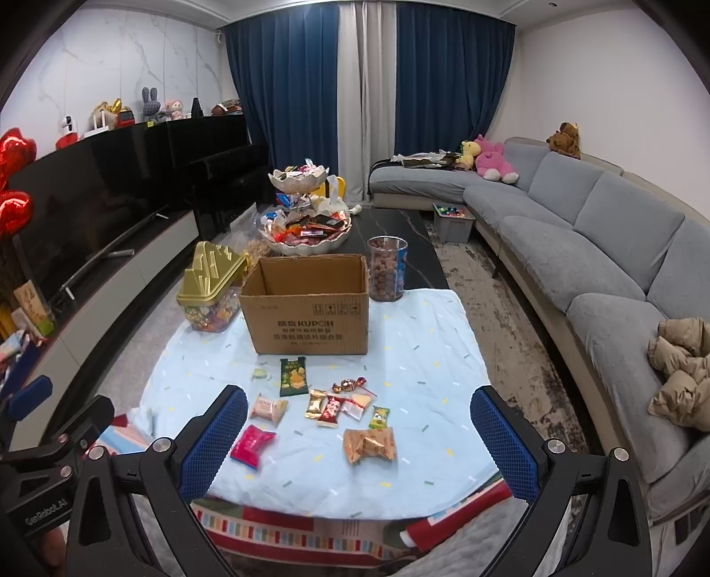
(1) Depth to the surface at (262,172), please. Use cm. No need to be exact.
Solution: 232 centimetres
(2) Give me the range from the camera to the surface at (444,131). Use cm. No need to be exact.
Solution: 232 centimetres
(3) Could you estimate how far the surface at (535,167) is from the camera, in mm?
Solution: 1733 millimetres
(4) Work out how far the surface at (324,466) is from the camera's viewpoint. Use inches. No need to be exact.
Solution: 14 inches
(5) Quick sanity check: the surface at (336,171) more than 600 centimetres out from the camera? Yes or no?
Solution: No
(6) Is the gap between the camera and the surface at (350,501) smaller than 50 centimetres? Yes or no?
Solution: Yes
